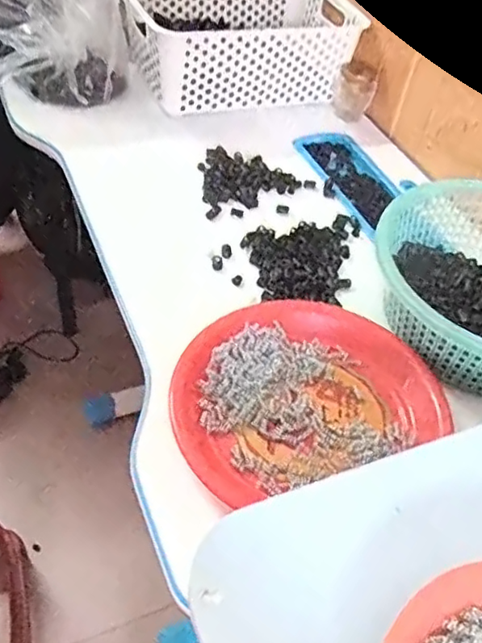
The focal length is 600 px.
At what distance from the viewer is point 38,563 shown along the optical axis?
3.246ft

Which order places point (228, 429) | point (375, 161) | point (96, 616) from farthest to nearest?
point (96, 616)
point (375, 161)
point (228, 429)

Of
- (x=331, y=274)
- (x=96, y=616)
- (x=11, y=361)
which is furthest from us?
(x=11, y=361)

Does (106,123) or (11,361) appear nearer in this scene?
(106,123)

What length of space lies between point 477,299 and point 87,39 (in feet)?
1.88

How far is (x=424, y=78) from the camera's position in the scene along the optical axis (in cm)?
77.3

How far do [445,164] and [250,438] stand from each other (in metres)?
0.47

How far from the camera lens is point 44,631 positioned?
3.016 ft

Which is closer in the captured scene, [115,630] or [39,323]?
[115,630]

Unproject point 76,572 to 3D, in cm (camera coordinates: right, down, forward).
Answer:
(-27.4, 41.9, 98.2)

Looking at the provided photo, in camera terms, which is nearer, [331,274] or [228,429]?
[228,429]

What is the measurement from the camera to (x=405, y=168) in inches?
32.60

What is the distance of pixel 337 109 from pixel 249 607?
708mm

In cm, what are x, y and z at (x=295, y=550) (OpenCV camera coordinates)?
(3.3, 13.8, 35.4)

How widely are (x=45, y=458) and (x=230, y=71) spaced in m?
0.76

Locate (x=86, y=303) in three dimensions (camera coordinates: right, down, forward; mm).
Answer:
(-332, -37, 1305)

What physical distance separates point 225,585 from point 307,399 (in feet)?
0.68

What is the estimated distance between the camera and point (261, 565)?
1.134 ft

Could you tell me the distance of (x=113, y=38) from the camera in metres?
0.75

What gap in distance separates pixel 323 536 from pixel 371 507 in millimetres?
39

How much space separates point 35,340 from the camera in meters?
1.26

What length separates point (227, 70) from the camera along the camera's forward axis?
2.534 feet

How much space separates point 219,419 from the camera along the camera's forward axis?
1.609ft
